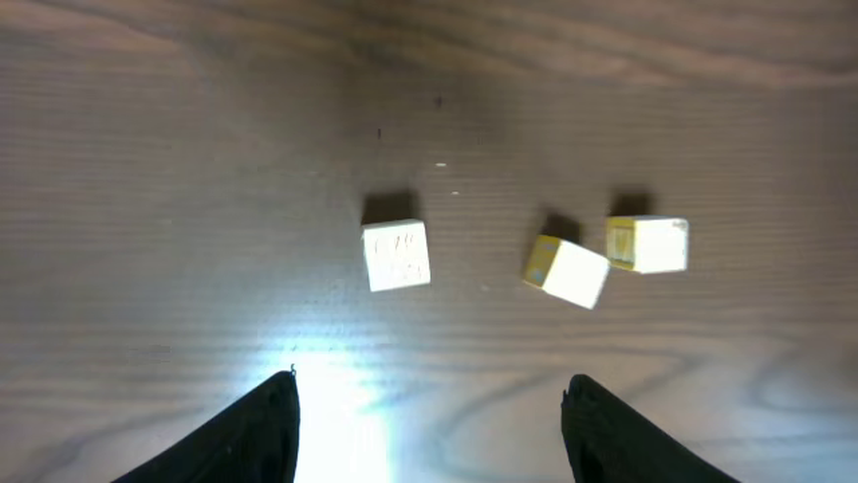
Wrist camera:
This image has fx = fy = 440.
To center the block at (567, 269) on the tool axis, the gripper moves 7.3 cm right and 4.3 cm down.
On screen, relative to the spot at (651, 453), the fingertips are higher.
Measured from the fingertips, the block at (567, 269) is 15.7 cm away.
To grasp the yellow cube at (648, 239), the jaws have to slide right.
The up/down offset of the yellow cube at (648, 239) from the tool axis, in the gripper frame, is 3.3 cm down.
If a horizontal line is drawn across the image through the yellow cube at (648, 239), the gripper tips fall below it.
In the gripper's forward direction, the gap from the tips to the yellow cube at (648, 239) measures 14.8 cm.
